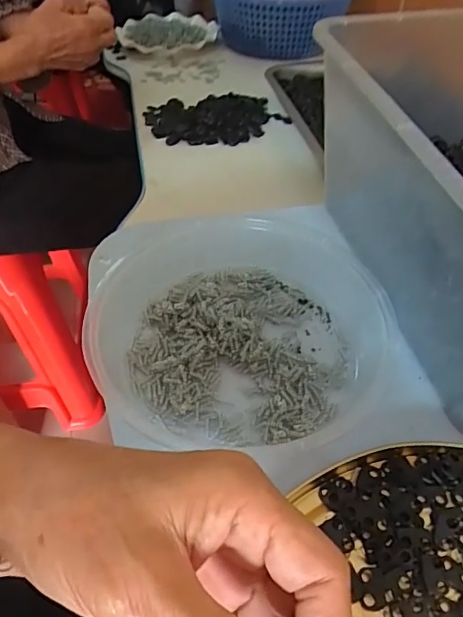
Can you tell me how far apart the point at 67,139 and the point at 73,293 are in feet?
1.644

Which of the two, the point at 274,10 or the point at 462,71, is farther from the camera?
the point at 274,10

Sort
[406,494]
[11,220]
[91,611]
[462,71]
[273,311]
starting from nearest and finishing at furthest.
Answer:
[91,611] → [406,494] → [273,311] → [462,71] → [11,220]

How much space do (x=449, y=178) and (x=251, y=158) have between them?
1.500 feet

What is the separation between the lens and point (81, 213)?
79.2cm

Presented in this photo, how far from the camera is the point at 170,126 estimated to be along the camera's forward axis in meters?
0.676

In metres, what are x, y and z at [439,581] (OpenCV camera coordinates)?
(0.104, 0.137, 0.243)

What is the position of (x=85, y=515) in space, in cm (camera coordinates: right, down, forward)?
(-4.6, 6.5, 15.1)

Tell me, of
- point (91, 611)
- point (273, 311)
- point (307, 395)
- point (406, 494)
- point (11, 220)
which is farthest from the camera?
point (11, 220)

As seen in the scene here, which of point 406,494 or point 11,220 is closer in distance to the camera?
point 406,494

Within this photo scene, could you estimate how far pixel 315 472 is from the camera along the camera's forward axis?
0.269 m

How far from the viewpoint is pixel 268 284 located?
1.217ft

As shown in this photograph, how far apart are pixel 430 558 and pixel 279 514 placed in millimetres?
140

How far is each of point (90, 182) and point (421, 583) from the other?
0.719 m

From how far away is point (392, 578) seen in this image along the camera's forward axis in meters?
0.244

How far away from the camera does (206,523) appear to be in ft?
0.512

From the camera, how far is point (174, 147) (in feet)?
2.185

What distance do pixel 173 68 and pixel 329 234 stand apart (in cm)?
59.6

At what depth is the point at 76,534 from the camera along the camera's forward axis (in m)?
0.148

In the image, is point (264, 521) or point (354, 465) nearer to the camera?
point (264, 521)

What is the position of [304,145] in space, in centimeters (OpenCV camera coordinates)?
(10.0, -22.4, 66.7)

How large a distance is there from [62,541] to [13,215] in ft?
2.301

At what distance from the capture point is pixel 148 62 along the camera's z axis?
2.811 feet
